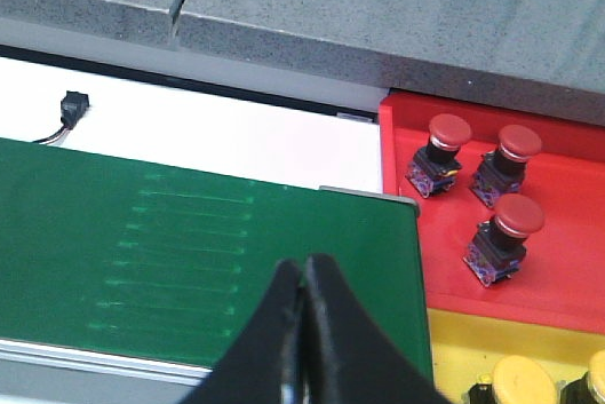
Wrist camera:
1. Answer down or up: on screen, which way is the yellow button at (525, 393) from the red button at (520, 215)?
down
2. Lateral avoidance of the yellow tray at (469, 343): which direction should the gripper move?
left
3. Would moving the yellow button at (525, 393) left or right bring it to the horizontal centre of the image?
left
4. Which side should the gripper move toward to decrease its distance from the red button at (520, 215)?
right
